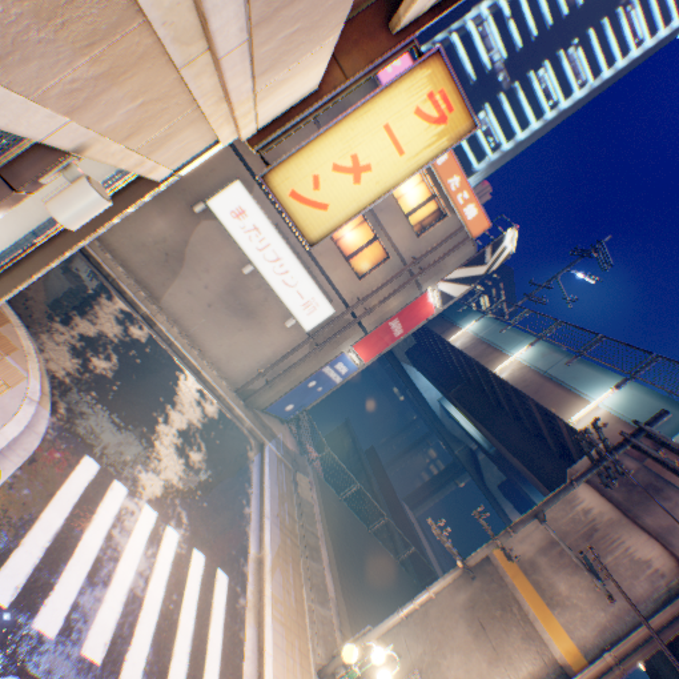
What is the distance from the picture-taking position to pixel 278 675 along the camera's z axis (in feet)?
28.4

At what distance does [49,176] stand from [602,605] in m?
11.8

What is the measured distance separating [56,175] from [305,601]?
11489mm

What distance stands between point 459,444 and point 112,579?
35691mm

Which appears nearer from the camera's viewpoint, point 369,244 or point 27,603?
point 27,603

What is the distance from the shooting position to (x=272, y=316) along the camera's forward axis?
684 inches

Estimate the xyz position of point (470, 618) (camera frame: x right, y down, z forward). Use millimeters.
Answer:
(3250, 6850, 10380)

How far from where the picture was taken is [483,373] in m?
21.8

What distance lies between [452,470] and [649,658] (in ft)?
161

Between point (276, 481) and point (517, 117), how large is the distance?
150 ft

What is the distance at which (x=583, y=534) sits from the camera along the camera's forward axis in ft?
33.3

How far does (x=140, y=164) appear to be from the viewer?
487 cm

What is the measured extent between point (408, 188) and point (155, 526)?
579 inches

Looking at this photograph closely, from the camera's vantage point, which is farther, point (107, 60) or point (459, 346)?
point (459, 346)

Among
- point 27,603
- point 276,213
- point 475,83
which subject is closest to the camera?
point 27,603

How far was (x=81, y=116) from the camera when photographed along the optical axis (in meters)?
3.02

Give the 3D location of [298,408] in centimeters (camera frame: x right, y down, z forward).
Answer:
(-189, 328, 2070)

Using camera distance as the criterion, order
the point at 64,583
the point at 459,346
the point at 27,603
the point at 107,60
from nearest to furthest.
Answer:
the point at 107,60 → the point at 27,603 → the point at 64,583 → the point at 459,346

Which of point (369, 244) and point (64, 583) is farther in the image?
point (369, 244)

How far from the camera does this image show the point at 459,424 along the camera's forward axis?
3233 cm

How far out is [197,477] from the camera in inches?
446

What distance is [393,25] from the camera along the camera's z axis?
19.7ft

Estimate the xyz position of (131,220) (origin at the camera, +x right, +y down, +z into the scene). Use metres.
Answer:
(-7.36, -4.26, 15.63)
